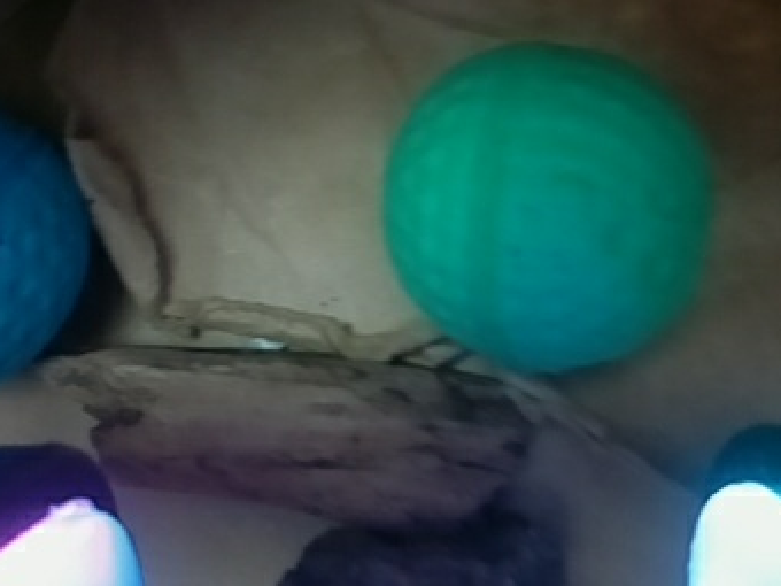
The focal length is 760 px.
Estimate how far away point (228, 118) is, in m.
0.11
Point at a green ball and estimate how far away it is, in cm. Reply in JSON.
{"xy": [550, 207], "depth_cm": 7.8}
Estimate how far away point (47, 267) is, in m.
0.09
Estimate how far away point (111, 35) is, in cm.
11.0
